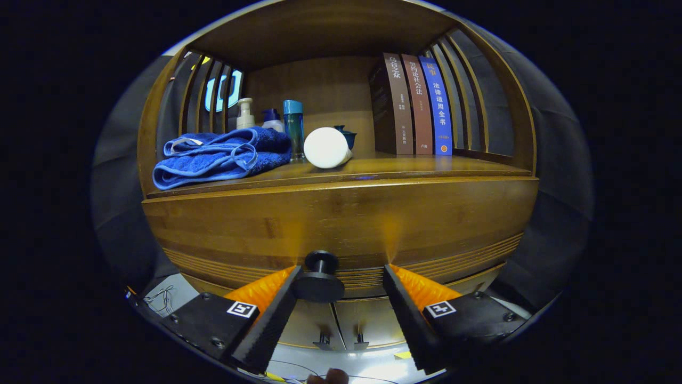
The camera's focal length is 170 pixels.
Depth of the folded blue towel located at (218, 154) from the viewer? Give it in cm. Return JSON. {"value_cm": 14.4}
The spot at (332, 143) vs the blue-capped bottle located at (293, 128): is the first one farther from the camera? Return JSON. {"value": false}
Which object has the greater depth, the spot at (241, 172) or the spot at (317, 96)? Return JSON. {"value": "spot at (317, 96)"}
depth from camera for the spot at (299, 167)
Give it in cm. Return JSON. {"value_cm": 19.5}
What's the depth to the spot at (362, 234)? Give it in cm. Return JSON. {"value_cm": 12.8}
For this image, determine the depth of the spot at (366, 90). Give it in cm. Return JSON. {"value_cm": 38.6}
